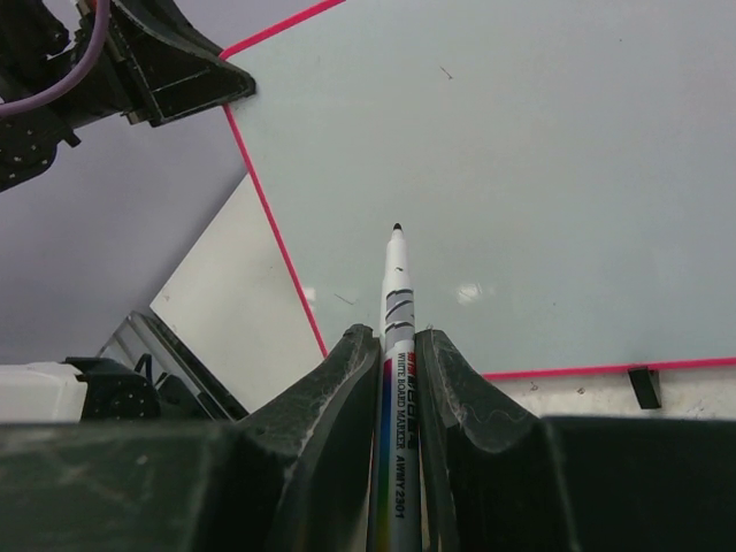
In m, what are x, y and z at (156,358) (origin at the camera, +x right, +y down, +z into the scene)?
(-0.282, 0.111, 0.693)

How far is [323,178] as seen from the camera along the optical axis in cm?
39.4

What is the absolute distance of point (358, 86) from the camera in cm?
35.0

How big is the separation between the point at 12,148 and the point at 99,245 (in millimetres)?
366

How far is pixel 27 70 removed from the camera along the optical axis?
1.271 ft

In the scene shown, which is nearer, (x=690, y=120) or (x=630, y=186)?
(x=690, y=120)

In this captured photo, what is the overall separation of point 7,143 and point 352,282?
11.05 inches

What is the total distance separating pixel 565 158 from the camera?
0.312 metres

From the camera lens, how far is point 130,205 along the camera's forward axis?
2.452ft

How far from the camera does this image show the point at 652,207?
299 mm

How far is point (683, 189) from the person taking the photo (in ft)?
0.942

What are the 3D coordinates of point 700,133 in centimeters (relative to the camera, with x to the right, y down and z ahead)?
(19.4, -8.3, 27.4)

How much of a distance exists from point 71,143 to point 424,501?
446 millimetres

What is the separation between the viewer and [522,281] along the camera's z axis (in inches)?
14.07

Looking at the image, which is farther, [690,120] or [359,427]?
[690,120]

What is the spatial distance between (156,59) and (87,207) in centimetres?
41.1

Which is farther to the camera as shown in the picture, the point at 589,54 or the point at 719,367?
the point at 719,367

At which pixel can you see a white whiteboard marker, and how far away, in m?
[397, 312], 0.143 m
